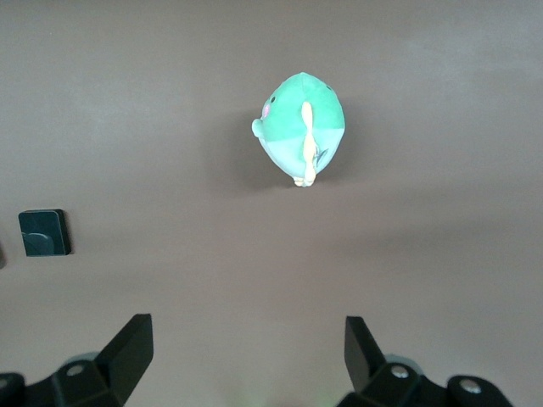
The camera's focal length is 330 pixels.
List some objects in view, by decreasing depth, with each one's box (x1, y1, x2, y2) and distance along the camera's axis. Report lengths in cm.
1. black square box: [19, 209, 71, 257]; 58.0 cm
2. teal plush toy: [252, 72, 345, 187]; 37.8 cm

